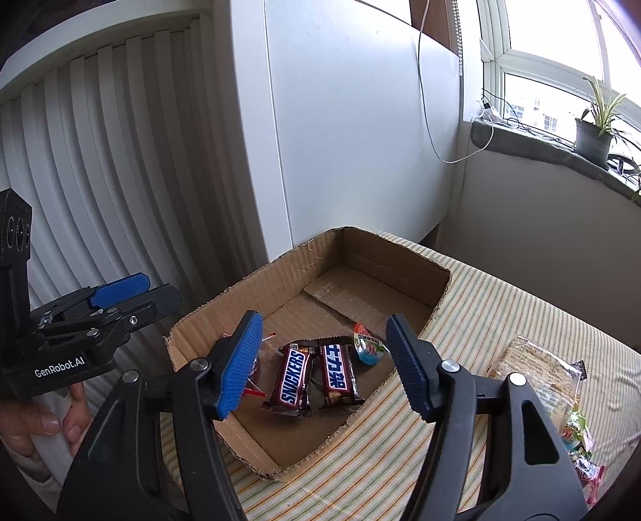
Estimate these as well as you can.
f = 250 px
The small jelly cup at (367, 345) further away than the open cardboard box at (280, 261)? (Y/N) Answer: N.
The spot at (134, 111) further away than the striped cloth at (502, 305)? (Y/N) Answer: N.
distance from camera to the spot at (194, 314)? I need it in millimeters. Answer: In this image, the depth of the spot at (194, 314) is roughly 213 millimeters.
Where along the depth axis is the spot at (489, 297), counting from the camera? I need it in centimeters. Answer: The depth of the spot at (489, 297) is 27.6 centimeters.
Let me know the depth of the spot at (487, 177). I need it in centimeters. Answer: From the viewpoint of this photo, the spot at (487, 177) is 56.1 centimeters away.
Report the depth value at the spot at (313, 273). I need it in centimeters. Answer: The distance between the lens and the spot at (313, 273) is 32.0 centimeters.
